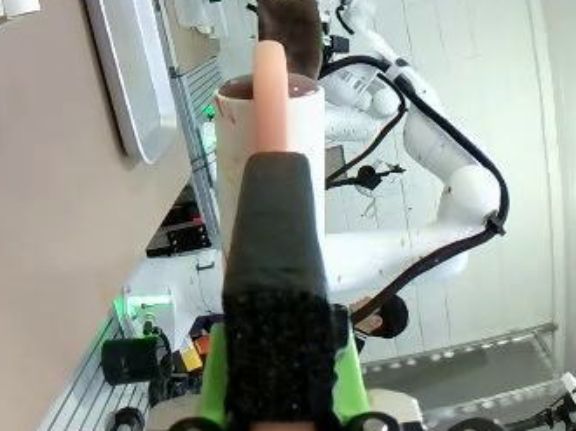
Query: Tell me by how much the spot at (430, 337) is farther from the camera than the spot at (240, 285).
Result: ~435.2 cm
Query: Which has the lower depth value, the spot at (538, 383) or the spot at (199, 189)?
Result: the spot at (199, 189)
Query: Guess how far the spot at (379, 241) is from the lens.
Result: ~111.7 cm
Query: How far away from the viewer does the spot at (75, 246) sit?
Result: ~65.2 cm
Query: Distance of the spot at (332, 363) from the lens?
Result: ~11.2 cm
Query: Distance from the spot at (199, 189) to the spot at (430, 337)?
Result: ~277.8 cm
